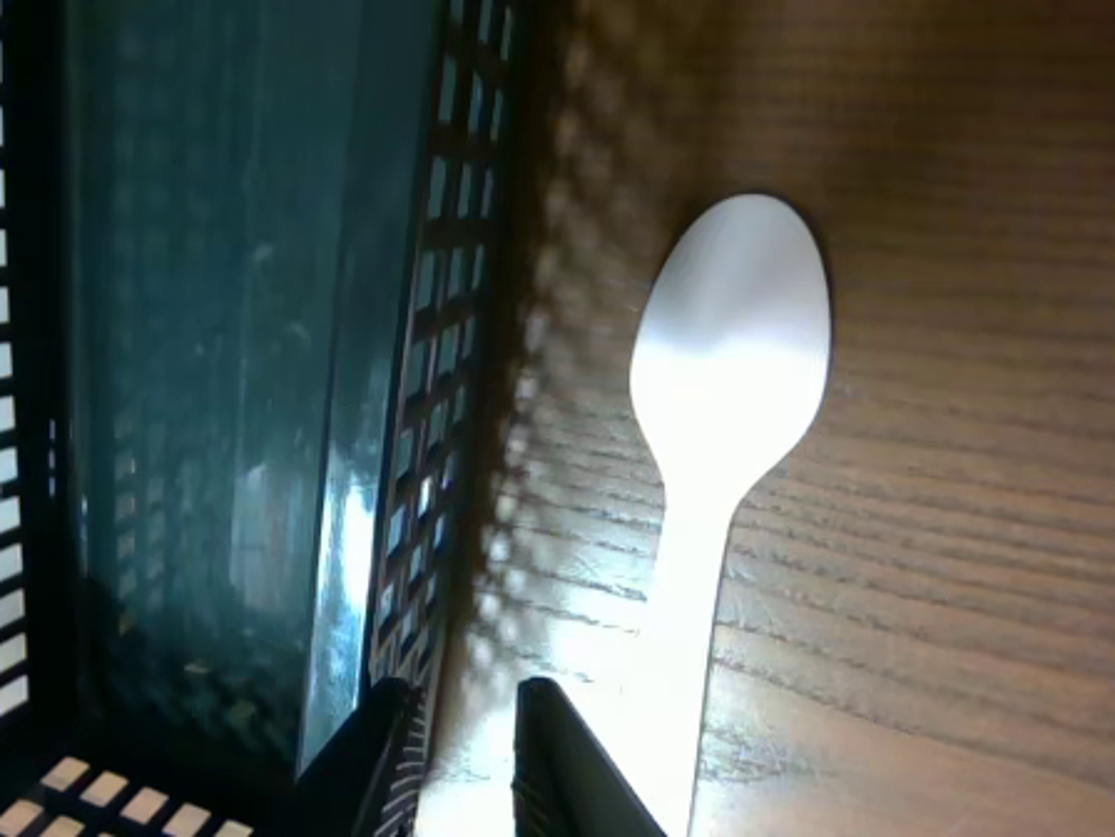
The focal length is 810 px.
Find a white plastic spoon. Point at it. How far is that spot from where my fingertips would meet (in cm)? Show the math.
Where the fingertips would meet: pixel (461, 742), depth ≈ 9.5 cm
White plastic spoon: pixel (732, 337), depth ≈ 14.8 cm
Ahead = object depth - fingertip depth = 14.8 - 9.5 = 5.3 cm
Right of the fingertips ≈ 5.0 cm
Down from the fingertips ≈ -5.5 cm
Total distance = √(ahead² + right² + down²) = √(5.3² + 5.0² + (-5.5)²) = 9.1 cm
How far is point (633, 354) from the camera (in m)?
0.156
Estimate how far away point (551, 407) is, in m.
0.164
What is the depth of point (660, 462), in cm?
15.9
